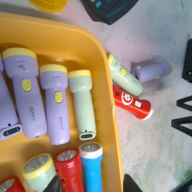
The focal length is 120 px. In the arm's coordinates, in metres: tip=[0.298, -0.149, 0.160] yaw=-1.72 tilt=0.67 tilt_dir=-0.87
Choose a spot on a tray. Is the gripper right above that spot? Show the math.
Tray: at (55, 35)
Where the gripper would land: (61, 144)
Offset right in the picture ≈ -0.014 m
Offset up in the picture ≈ 0.155 m
Picture right, in the arm's axes = (cos(yaw), sin(yaw)) = (cos(-1.72), sin(-1.72)) = (-0.149, -0.989)
Picture up, in the arm's axes = (-sin(yaw), cos(yaw)) = (0.989, -0.149)
Move = offset right × picture right + offset up × picture up = -0.014 × (-0.149, -0.989) + 0.155 × (0.989, -0.149) = (0.155, -0.009) m
New position = tip + move = (0.298, -0.149) + (0.155, -0.009) = (0.453, -0.158) m
Distance to move = √(0.155² + (-0.009)²) = 0.155 m
Lined up (within 0.02 m)? 0.155 ≥ 0.02, so no
